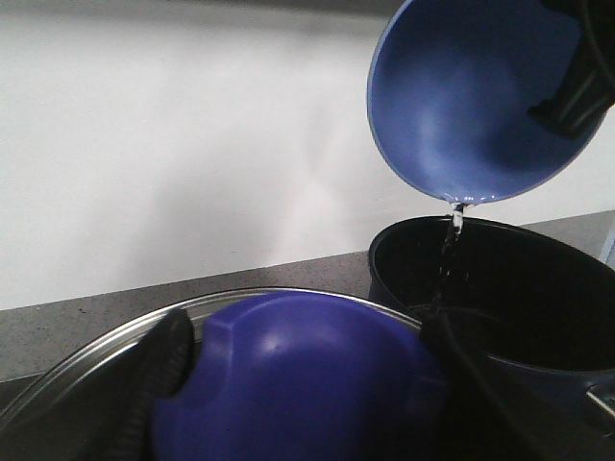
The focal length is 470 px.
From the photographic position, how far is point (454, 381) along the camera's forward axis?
0.280 feet

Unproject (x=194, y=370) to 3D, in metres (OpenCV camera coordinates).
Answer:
(-0.021, 0.030, 0.089)

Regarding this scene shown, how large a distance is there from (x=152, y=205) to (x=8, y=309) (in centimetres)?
16.1

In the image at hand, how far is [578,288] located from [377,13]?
31.3cm

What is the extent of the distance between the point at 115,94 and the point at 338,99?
8.60 inches

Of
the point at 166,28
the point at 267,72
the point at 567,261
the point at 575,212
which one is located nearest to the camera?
the point at 567,261

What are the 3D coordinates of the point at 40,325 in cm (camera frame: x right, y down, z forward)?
(-23.9, 10.2, 42.8)

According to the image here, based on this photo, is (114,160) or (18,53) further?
(114,160)

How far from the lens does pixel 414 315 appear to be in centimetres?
25.3

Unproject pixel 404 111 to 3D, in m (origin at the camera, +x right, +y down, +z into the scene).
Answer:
(0.066, -0.068, 0.324)

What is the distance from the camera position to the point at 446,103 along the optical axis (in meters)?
0.33

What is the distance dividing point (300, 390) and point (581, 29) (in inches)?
9.09

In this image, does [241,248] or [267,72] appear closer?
[267,72]

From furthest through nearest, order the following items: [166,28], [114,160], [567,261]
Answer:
[114,160] → [166,28] → [567,261]

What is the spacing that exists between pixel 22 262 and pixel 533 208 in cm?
66.9

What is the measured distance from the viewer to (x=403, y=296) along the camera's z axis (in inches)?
15.59

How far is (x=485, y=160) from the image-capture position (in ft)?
1.10

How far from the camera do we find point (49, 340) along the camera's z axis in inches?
16.24

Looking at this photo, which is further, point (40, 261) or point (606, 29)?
point (40, 261)

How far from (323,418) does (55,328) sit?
1.331 ft

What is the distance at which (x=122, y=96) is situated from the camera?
1.331 ft

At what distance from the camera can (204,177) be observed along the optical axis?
470mm

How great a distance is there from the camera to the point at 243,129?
1.531ft
